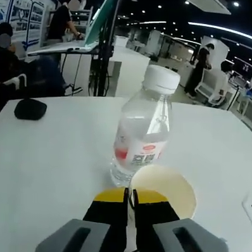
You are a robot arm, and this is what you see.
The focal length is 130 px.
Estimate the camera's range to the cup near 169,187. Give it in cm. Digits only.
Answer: 13.0
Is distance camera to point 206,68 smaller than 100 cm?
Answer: no
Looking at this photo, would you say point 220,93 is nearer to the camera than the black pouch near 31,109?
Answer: no
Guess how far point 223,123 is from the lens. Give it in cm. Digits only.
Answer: 49.1
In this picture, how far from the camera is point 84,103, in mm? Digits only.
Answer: 370
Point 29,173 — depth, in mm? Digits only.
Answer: 171
